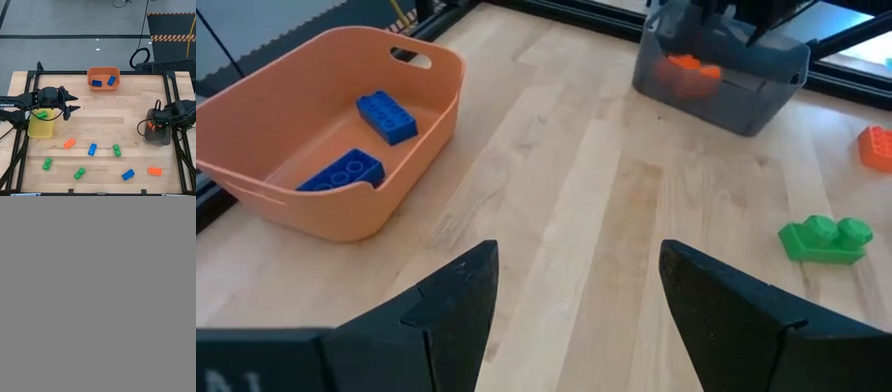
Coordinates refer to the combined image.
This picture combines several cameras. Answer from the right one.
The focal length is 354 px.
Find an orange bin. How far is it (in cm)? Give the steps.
Location: (328, 143)
Edges: (254, 211), (393, 34)
Span in pixels = √((393 - 254)² + (211 - 34)²) = 225 px
Physical span ≈ 20.6 cm
Distance = focal length × physical span / span in pixels = 354 × 20.6 / 225 = 32.4 cm
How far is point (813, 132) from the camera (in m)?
0.471
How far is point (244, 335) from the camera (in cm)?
3.6
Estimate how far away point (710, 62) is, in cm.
54.1
